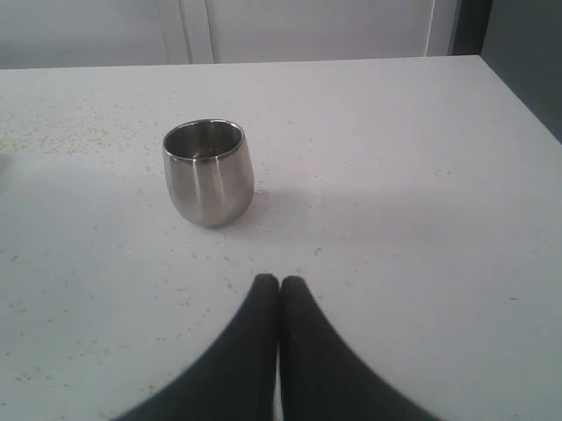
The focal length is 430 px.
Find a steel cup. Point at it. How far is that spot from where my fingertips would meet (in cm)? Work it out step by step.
Where the fingertips would meet: at (277, 306), depth: about 12.0 cm
Steel cup: at (207, 173), depth: about 35.2 cm
Ahead = object depth - fingertip depth = 35.2 - 12.0 = 23.2 cm
Right of the fingertips: about -5.8 cm
Down from the fingertips: about -4.7 cm
Distance = sqrt(ahead^2 + right^2 + down^2) = sqrt(23.2^2 + (-5.8)^2 + (-4.7)^2) = 24.4 cm
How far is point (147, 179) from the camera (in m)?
0.463
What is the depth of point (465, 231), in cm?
36.9
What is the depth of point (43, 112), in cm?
61.0
